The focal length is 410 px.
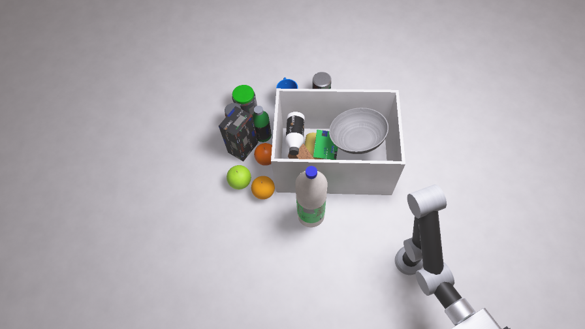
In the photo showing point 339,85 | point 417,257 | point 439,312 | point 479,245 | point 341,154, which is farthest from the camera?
point 339,85

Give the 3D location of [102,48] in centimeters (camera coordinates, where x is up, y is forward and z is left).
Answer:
(47.9, 170.7, 78.7)

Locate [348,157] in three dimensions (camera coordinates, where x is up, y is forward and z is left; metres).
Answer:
(0.024, 1.423, -0.192)

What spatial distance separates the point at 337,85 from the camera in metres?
1.572

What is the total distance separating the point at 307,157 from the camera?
129.8 cm

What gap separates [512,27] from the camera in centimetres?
167.8

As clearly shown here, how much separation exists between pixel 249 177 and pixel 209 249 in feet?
0.849

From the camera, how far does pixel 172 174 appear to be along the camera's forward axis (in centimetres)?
142.1

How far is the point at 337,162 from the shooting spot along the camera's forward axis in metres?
1.172

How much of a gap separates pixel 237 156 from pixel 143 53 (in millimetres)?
654

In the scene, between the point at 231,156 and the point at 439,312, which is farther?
the point at 231,156

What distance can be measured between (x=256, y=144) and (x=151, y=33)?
0.725 m

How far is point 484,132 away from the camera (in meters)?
1.454

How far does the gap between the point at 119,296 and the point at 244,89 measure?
77.7 cm

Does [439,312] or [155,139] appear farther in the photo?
[155,139]

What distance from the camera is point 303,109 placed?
1.379 m

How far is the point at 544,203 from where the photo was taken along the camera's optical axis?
1.322 meters
